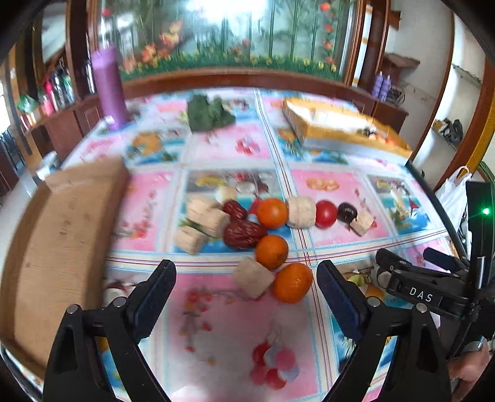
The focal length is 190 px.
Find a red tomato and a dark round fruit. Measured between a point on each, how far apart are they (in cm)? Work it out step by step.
Red tomato: at (325, 214), depth ~ 19.3 cm
Dark round fruit: at (346, 212), depth ~ 20.4 cm
Offset in the image plane ~ 3.4 cm
Depth offset = 20.4 - 19.3 = 1.1 cm
Straight-line distance = sqrt(offset in the image plane**2 + depth offset**2) = sqrt(3.4**2 + 1.1**2) = 3.6 cm
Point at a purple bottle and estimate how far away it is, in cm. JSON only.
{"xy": [108, 87], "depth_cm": 27.7}
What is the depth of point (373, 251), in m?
0.188
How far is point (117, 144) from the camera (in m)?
0.309
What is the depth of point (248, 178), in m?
0.252
